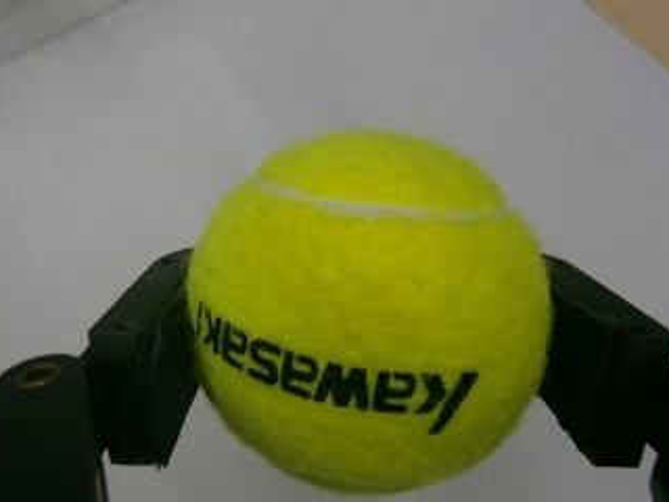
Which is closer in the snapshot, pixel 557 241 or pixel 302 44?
pixel 557 241

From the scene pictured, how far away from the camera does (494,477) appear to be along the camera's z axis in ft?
0.636

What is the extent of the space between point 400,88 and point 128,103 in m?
0.148

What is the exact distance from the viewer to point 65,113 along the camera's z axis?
0.773ft

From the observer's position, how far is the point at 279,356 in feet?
0.215

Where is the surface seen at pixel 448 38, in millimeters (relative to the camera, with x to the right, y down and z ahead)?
(66, -122, 263)

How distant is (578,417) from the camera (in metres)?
0.079

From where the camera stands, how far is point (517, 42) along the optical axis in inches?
10.44

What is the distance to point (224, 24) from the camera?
0.848 feet

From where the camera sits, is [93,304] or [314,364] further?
[93,304]

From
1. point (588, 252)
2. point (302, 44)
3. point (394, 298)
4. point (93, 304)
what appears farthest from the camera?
point (302, 44)

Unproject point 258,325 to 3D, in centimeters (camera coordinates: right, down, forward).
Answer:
(-1.1, 1.1, 6.6)

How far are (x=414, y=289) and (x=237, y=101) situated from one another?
0.210 metres

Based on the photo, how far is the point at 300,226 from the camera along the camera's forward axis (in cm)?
6.7

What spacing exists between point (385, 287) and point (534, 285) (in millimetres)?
27

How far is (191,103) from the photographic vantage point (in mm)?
241

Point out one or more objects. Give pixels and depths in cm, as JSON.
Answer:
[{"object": "yellow tennis ball", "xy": [368, 314], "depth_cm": 6.2}]

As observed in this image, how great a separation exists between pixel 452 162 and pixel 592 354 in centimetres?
3.9
